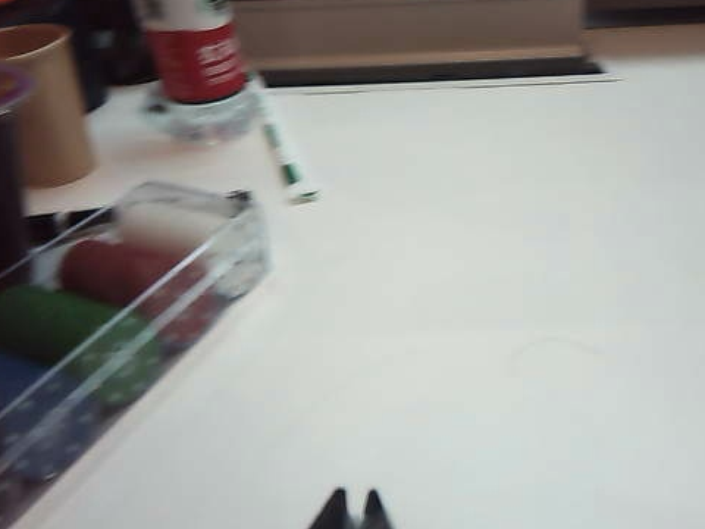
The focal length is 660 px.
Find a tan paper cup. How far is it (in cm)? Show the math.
Position in the image: (55, 144)
Edge pixels: (15, 27), (46, 186)
Apparent span = √((46 - 15)² + (186 - 27)²) = 162 px
True span ≈ 11.0 cm
Depth = focal length × true span / apparent span = 660 × 11.0 / 162 = 44.8 cm
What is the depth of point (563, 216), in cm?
40.6
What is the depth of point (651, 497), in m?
0.242
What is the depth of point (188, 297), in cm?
31.0
